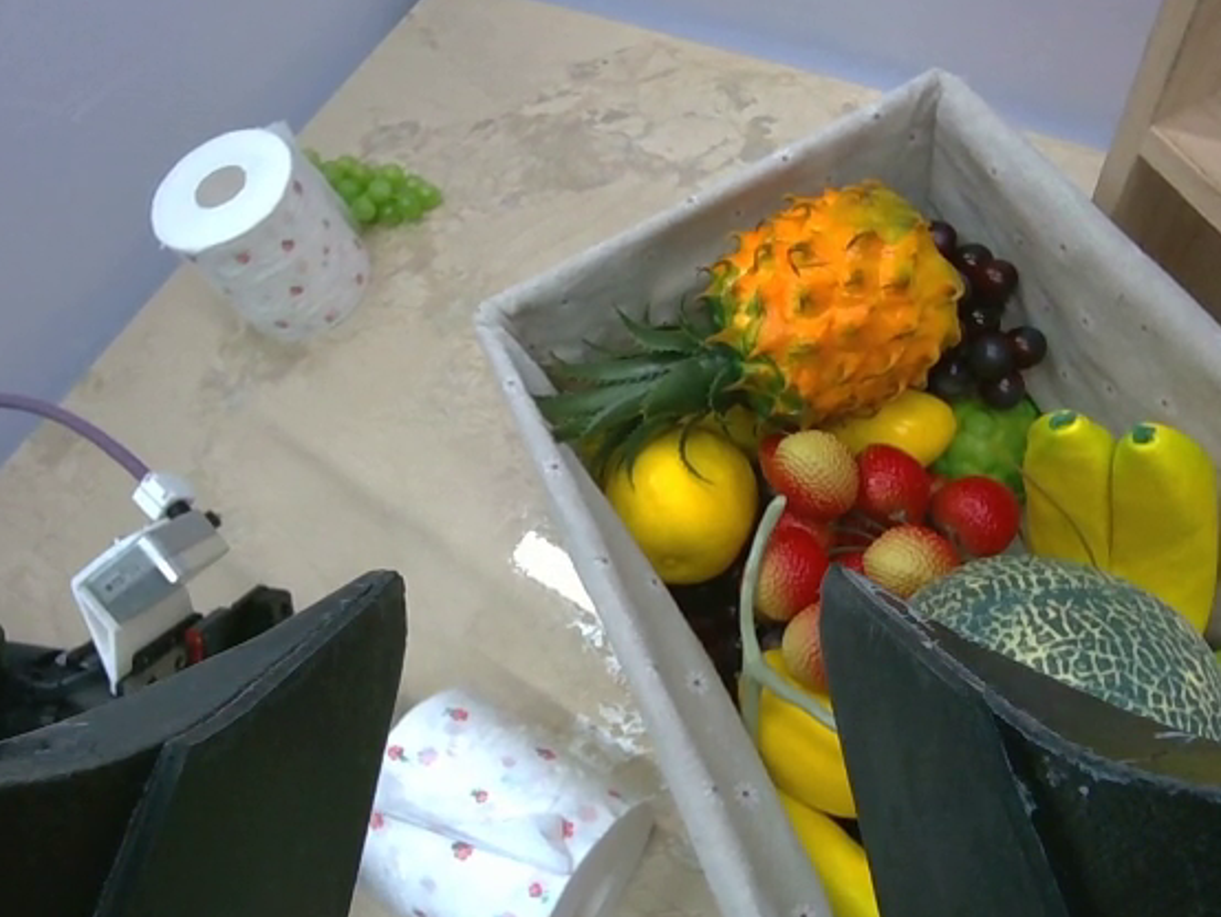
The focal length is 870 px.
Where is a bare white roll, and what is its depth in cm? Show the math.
Location: (243, 206)
Edges: (209, 280), (328, 188)
Apparent size = sqrt((328 - 209)^2 + (280 - 188)^2) = 150 px
Real size ≈ 10.5 cm
Distance = focal length * real size / apparent size = 870 * 10.5 / 150 = 60.9 cm
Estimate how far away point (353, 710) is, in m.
0.121
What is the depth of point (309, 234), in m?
0.606
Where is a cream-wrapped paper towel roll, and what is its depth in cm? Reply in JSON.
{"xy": [503, 845], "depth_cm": 37.1}
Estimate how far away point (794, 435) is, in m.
0.379
